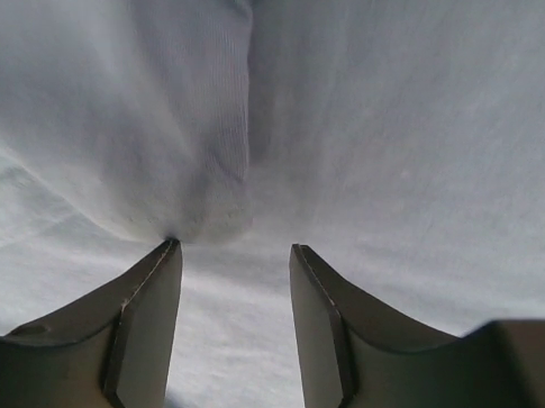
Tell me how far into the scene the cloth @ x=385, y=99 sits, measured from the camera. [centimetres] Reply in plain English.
Somewhere near 13.8 centimeters.
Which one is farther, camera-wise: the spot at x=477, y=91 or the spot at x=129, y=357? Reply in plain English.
Probably the spot at x=477, y=91.
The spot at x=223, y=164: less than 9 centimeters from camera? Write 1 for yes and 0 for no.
0
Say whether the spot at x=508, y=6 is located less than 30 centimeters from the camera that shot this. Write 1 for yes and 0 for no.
1
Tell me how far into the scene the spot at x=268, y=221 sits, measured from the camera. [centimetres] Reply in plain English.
Roughly 16.8 centimeters from the viewpoint.
